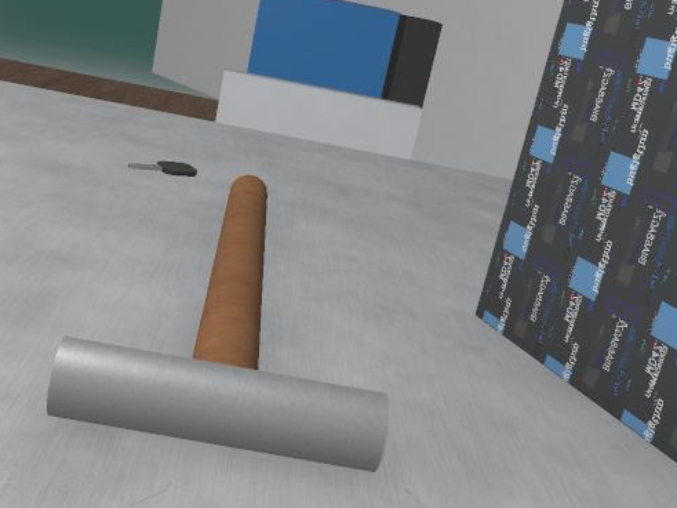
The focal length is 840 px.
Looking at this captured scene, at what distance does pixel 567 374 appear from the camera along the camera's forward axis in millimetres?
403

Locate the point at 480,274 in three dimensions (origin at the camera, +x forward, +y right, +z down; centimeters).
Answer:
(53.9, 8.9, 1.2)

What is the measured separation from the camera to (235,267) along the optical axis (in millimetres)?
378

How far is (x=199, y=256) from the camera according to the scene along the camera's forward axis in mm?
457

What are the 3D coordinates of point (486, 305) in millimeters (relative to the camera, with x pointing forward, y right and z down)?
(455, 78, 27)

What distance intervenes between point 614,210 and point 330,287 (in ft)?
0.493

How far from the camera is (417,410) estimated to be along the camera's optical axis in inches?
13.45

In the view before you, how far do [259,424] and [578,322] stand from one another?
0.186 m

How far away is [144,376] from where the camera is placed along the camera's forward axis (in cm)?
26.9

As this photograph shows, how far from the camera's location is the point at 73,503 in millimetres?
238

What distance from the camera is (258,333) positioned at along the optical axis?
0.331 metres

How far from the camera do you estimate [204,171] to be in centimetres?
64.0

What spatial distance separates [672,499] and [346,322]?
6.28 inches

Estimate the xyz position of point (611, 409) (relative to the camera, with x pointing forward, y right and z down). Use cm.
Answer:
(37.9, 11.8, 6.7)

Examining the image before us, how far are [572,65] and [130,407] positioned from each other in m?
0.265

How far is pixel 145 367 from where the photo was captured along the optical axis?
0.271 m
